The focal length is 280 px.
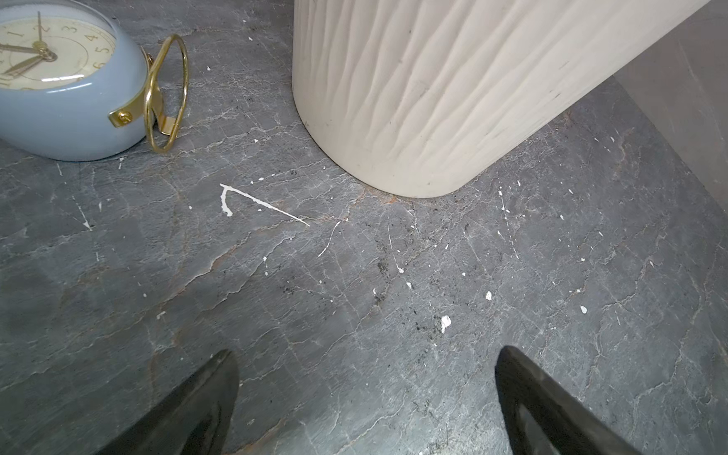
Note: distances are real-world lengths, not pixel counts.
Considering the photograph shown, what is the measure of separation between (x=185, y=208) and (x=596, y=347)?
363 millimetres

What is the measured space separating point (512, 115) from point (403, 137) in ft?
0.216

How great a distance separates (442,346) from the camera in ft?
0.703

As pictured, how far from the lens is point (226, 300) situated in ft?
0.591

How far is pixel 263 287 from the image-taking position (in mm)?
189

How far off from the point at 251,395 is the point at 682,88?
32.99 inches

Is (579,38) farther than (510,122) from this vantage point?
No

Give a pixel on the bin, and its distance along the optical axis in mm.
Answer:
(446, 81), 141 mm

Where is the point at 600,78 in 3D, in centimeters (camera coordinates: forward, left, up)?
(14.8, -13.2, 7.8)

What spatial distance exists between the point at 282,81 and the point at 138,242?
0.175 meters

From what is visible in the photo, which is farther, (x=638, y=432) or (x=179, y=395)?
(x=638, y=432)

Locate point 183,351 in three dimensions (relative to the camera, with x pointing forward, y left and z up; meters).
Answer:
(0.164, 0.102, -0.065)

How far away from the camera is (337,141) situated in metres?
0.219

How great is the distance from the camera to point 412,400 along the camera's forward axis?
0.194 metres

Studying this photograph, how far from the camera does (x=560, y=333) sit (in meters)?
0.254

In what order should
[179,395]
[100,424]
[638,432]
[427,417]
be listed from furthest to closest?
[638,432] > [427,417] > [100,424] > [179,395]

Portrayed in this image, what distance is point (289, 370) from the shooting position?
0.582 feet

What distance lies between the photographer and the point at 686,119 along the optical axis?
0.516m
